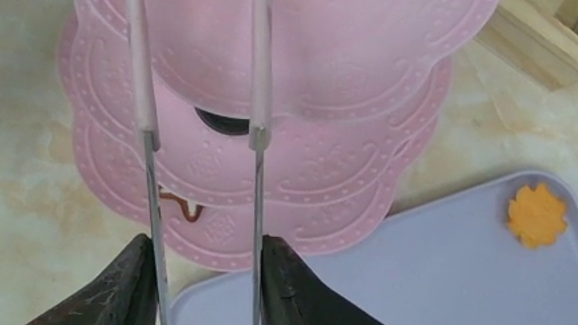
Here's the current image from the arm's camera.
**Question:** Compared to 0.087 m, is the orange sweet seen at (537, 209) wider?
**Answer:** Nope

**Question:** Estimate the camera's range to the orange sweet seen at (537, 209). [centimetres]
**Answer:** ~40.1 cm

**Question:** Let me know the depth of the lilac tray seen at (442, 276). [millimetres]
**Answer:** ~409 mm

